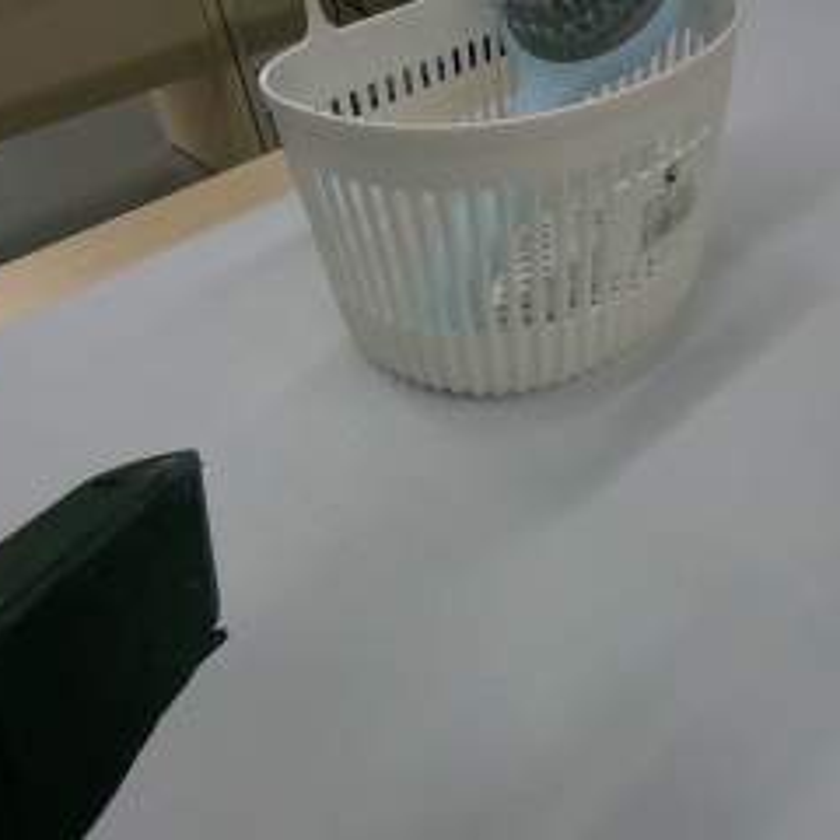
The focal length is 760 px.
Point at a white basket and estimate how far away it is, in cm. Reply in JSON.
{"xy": [512, 229], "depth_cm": 21.4}
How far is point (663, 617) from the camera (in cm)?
20.5
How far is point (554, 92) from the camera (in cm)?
26.9
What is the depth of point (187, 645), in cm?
8.4
